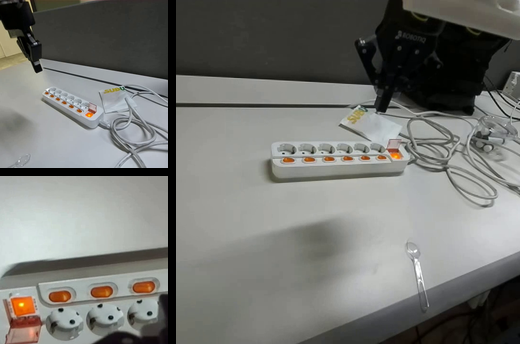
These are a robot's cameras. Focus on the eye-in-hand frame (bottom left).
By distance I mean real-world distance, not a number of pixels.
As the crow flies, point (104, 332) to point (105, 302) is 0.038 metres.
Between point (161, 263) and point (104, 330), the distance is 0.093 metres.
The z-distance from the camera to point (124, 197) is 0.345 metres.
